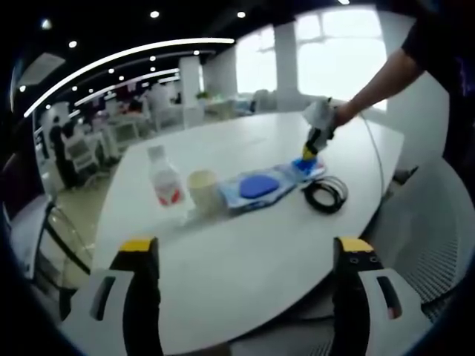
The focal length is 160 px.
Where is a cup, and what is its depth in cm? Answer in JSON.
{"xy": [205, 193], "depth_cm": 30.2}
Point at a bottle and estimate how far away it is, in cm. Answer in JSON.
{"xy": [164, 174], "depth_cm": 25.4}
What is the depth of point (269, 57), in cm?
290.6
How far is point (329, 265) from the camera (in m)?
0.206
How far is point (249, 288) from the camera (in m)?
0.192
